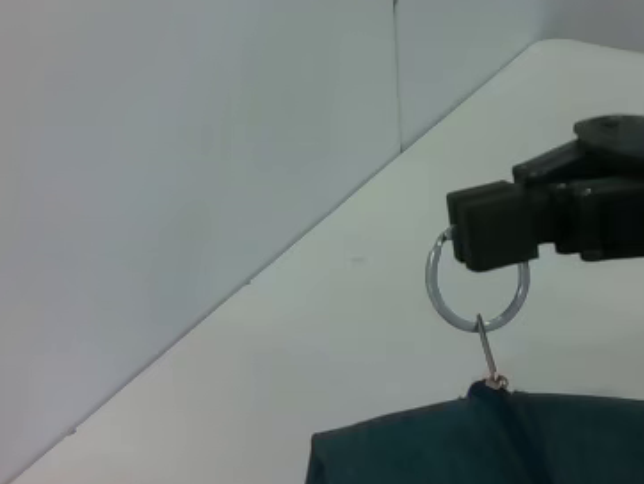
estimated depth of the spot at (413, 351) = 0.548 metres
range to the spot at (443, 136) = 0.720 metres
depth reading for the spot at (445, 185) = 0.672 metres
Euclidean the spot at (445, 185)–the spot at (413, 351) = 0.157 metres
